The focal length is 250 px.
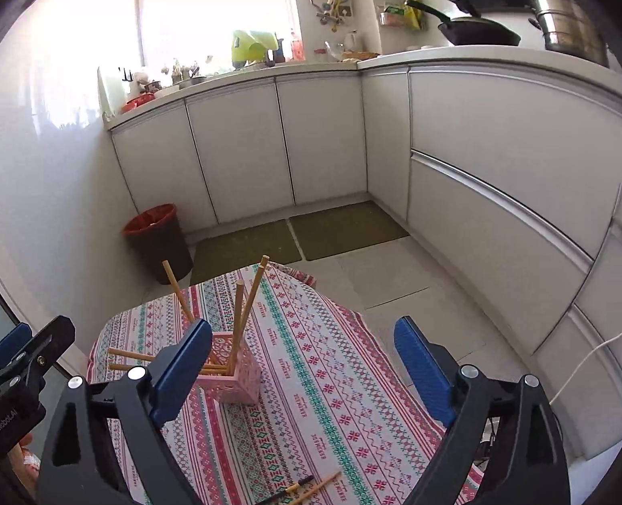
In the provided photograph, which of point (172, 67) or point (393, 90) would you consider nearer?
point (393, 90)

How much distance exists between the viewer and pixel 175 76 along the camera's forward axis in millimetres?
1131

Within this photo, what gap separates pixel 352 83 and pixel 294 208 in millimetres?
718

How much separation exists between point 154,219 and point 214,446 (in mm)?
1052

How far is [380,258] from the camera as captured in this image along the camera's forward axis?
3.236 feet

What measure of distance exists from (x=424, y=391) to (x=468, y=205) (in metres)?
0.723

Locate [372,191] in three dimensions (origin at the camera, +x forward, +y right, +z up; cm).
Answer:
(128.2, 33.0, 33.1)

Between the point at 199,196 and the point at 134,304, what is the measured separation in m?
0.595

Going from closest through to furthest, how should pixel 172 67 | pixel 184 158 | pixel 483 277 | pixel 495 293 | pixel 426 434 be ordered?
pixel 426 434 < pixel 495 293 < pixel 483 277 < pixel 184 158 < pixel 172 67

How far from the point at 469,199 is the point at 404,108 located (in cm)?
42.2

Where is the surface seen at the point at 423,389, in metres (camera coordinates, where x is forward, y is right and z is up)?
(0.078, 0.044, -0.053)

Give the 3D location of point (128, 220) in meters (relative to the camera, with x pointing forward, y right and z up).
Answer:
(0.933, -0.858, 0.155)

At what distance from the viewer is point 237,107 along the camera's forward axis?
0.921 metres

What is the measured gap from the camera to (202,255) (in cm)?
114.7

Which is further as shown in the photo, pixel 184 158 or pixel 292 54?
pixel 292 54

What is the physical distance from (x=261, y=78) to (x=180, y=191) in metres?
0.649

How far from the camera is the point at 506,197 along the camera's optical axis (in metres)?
0.470

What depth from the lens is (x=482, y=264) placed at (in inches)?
24.45

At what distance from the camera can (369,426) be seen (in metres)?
0.279

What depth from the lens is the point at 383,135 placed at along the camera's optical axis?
0.979 m

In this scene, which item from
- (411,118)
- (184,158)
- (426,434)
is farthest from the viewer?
(184,158)

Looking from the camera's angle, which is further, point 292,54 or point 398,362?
point 292,54

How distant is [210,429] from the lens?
11.26 inches
